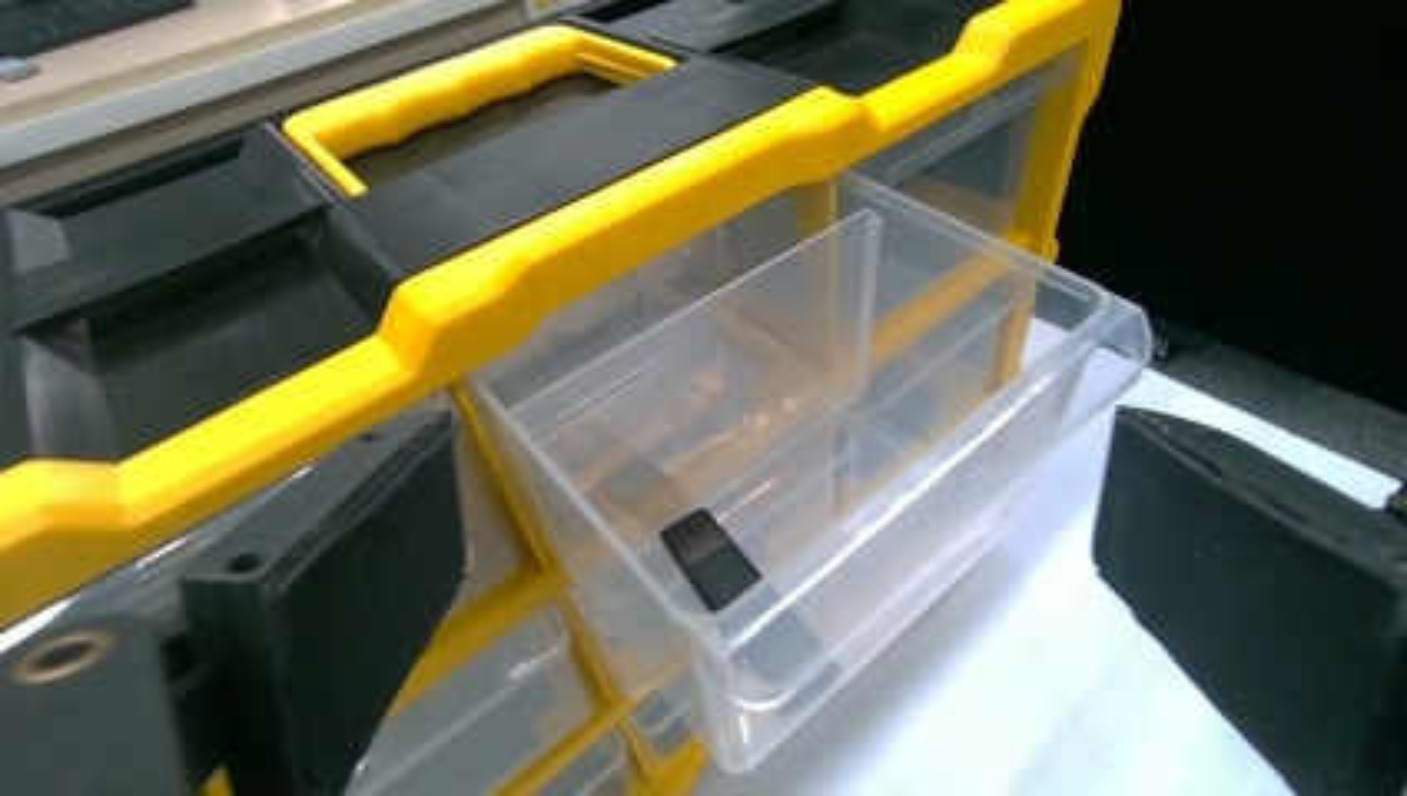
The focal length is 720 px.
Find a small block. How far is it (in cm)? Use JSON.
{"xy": [711, 558], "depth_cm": 20.1}
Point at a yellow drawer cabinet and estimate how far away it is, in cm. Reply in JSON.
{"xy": [545, 213], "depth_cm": 16.3}
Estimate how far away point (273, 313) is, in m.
0.161
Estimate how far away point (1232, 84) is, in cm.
104.0
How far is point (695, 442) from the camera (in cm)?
22.0
